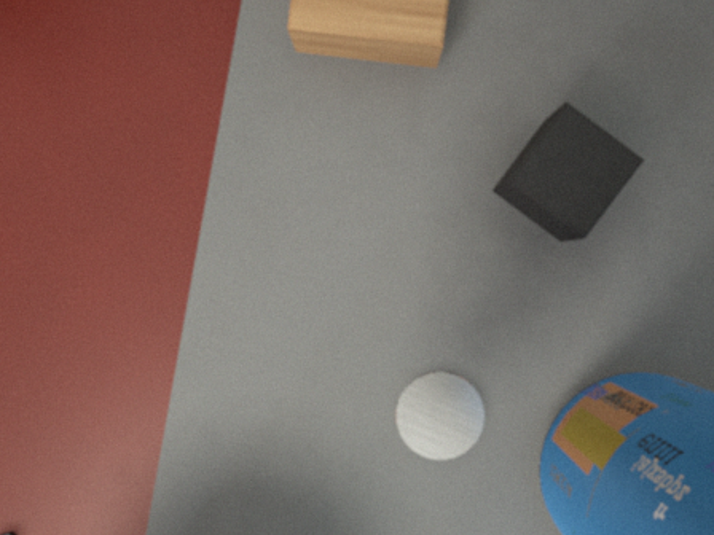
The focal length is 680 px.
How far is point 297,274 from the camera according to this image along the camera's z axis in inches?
7.33

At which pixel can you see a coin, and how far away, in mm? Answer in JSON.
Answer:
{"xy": [440, 416], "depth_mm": 183}

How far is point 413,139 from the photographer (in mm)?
185

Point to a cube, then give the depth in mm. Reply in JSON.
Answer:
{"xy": [568, 174], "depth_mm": 161}

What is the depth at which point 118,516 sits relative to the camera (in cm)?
18.8

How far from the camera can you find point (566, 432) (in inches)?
6.58

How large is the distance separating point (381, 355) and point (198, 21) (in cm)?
10.4

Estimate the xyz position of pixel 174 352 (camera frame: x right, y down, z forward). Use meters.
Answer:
(-0.051, 0.024, 0.188)

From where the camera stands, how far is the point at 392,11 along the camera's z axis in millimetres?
166

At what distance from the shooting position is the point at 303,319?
186 millimetres

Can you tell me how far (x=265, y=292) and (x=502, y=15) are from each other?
0.098 metres

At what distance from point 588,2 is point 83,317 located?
0.531 ft

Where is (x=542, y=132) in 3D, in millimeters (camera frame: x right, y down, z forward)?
(44, -32, 162)

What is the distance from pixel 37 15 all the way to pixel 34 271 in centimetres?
7.0

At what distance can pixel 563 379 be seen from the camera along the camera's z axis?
184 mm

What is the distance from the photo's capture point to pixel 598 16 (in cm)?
18.4
